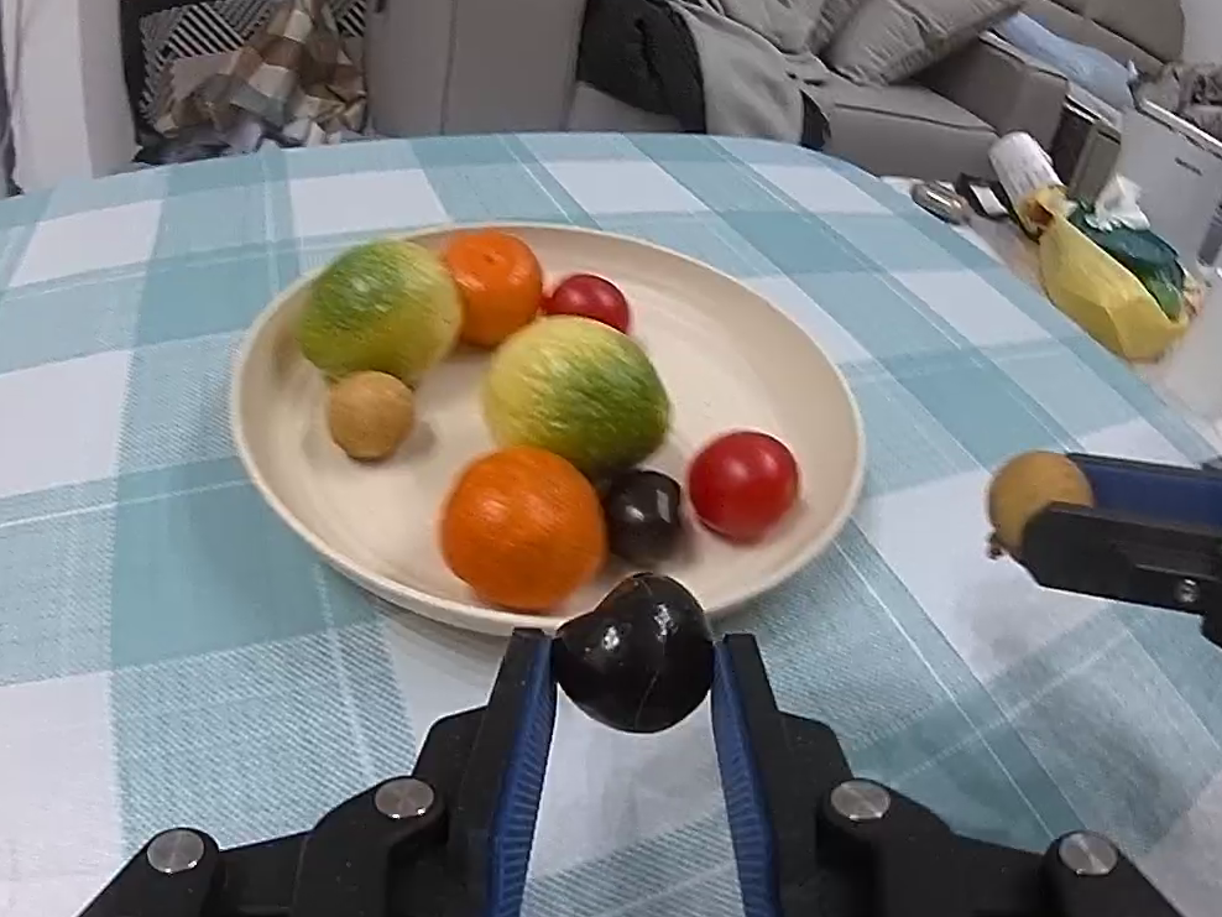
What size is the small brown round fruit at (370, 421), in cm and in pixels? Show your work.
True size ≈ 2.6 cm
Opposite edges: (370, 371), (370, 460)
Size in the image = 460 - 371 = 89 px
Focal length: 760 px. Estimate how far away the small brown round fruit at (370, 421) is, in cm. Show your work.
Distance = focal length × true size / size in the image = 760 × 2.6 / 89 = 22.2 cm
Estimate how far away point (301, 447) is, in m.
0.214
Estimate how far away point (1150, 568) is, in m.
0.127
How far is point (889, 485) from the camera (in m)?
0.261
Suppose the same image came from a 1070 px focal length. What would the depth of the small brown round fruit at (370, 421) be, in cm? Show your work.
Distance = focal length × true size / size in the image = 1070 × 2.6 / 89 = 31.3 cm
